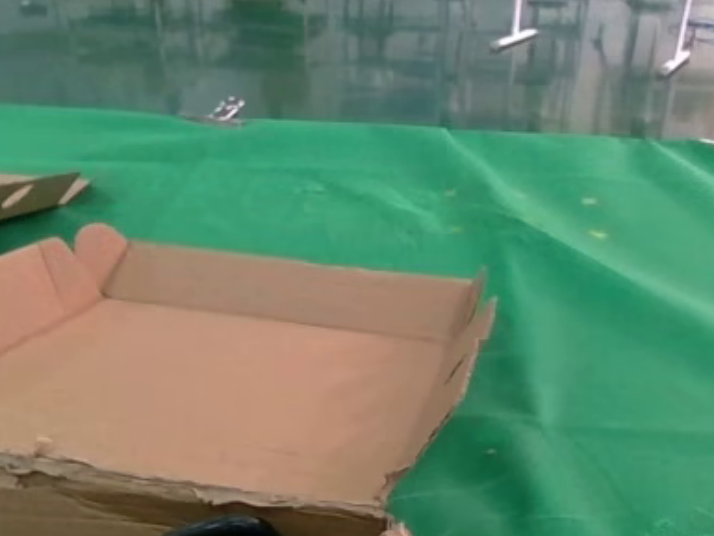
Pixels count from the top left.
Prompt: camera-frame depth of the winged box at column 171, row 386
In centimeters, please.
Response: 35.7 cm

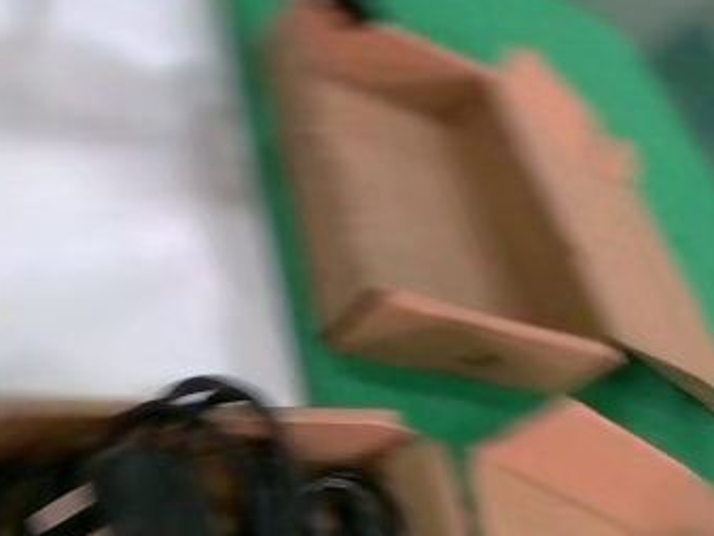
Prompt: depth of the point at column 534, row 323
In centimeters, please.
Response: 53.9 cm

